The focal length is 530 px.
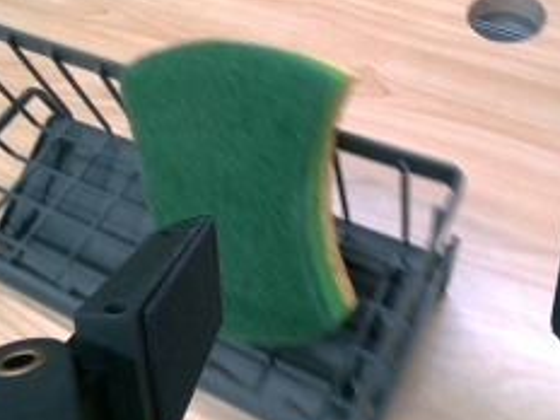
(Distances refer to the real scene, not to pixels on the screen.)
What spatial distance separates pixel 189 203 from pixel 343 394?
10.0 centimetres

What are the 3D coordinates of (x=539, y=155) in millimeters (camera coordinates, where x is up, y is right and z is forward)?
(30, 143, 274)

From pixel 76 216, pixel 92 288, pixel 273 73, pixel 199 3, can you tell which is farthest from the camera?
pixel 199 3

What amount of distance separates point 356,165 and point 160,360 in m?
0.233

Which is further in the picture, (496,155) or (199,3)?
(199,3)

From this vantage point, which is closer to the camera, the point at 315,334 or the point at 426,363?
the point at 315,334

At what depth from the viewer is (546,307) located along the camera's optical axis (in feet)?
0.761

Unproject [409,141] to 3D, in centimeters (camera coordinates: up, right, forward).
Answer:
(4.0, 7.5, 29.8)

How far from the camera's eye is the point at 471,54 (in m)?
0.322

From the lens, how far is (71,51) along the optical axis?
24.3cm

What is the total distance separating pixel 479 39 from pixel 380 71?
0.221ft

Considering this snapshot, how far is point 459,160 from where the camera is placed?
11.16 inches

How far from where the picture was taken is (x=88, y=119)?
36.1 cm

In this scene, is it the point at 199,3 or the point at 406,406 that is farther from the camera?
the point at 199,3

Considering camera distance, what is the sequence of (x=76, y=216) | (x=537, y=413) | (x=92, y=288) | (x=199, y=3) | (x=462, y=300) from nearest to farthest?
(x=537, y=413), (x=462, y=300), (x=92, y=288), (x=76, y=216), (x=199, y=3)

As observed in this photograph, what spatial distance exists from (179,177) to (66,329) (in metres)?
0.142

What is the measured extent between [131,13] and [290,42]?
130mm

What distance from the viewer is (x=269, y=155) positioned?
6.53 inches

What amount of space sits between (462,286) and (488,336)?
28mm

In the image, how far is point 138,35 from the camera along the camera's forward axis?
1.297 ft

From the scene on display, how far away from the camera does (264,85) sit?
0.529 ft

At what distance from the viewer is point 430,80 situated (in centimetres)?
31.8

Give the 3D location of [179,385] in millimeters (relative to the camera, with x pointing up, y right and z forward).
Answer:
(-28, -15, 84)
